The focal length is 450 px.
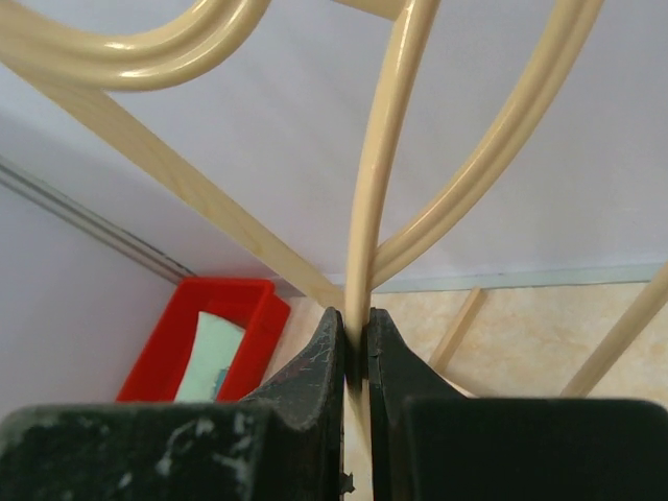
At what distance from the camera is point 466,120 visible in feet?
1.394

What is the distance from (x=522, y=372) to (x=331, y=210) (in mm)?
327

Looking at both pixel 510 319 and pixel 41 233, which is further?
pixel 41 233

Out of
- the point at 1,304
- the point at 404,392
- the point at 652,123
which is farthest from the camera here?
the point at 1,304

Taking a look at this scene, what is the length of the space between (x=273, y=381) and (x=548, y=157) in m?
0.423

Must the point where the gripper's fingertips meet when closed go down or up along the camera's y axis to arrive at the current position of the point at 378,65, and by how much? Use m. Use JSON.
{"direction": "up", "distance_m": 0.189}

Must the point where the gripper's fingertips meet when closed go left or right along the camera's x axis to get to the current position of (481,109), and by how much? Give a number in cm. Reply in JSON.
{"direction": "right", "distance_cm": 12.7}

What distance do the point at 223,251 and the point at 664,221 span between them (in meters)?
0.695

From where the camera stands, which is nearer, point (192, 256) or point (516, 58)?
point (516, 58)

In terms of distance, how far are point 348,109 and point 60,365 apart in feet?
2.296

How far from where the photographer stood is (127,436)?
33 mm

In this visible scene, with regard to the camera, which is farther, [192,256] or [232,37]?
[192,256]

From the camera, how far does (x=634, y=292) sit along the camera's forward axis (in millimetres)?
487

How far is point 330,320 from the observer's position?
0.414 feet

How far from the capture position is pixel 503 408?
0.106 feet

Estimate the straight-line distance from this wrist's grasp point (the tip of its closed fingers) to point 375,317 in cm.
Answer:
2.0

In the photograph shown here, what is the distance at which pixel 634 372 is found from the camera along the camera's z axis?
1.460ft

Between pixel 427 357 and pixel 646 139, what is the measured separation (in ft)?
1.217

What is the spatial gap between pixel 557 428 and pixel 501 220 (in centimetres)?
53.6

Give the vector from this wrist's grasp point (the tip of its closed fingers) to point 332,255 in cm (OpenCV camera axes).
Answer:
(-1.1, -1.4, 60.2)

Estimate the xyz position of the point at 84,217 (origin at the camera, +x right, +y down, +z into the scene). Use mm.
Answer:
(-450, -60, 858)

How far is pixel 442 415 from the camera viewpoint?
3.3 cm

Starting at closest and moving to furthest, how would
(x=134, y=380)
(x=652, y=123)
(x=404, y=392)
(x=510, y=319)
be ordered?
(x=404, y=392) → (x=652, y=123) → (x=510, y=319) → (x=134, y=380)

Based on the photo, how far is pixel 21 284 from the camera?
31.25 inches

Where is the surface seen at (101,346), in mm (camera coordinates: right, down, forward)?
(-431, 178, 879)

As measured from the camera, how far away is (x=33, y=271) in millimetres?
809

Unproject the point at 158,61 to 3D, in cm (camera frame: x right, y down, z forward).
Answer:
(-3.7, -4.0, 9.9)
